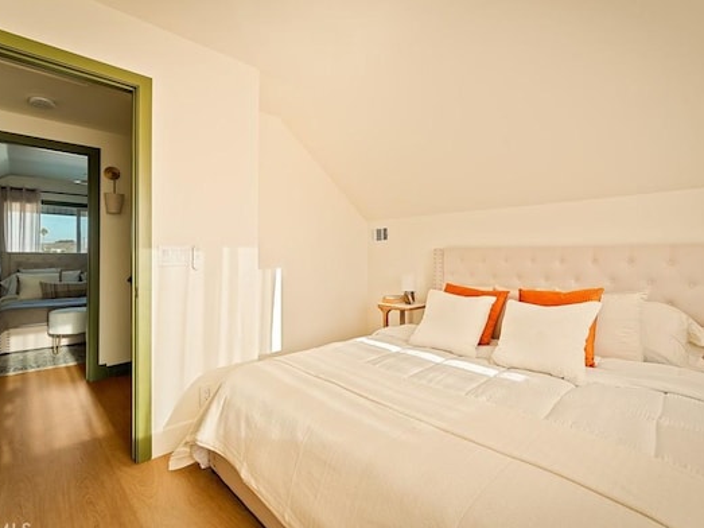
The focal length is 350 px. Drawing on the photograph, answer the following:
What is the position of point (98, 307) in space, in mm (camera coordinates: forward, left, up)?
(3577, 2469, -419)

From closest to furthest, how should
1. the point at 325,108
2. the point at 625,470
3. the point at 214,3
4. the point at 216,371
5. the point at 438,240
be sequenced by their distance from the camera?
the point at 625,470 < the point at 214,3 < the point at 216,371 < the point at 325,108 < the point at 438,240

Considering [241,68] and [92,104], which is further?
[92,104]

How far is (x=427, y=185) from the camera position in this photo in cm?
321

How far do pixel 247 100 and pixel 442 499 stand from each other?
101 inches

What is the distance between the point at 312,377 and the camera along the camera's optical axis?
1.76 metres

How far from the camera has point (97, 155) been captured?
11.8 ft

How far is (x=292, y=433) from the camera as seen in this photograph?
1.38 metres

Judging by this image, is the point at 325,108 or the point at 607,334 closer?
the point at 607,334

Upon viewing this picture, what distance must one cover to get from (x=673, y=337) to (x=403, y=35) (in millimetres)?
2369

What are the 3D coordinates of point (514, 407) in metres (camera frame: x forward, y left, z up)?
(1.42, -0.66, -0.58)

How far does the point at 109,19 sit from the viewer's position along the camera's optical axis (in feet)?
6.53

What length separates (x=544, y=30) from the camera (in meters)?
1.73

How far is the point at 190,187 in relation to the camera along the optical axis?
227 cm

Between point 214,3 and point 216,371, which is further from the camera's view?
point 216,371

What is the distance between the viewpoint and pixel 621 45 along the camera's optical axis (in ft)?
5.48

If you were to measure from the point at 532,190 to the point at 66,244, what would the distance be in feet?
24.2

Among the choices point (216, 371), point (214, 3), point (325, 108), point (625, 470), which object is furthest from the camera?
point (325, 108)

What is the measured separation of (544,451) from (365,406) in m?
0.65

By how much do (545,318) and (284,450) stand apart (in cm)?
153

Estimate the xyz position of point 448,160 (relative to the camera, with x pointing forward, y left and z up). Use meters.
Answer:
(2.85, -0.80, 0.85)

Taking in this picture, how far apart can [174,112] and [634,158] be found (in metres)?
2.92

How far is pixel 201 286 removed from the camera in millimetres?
2328
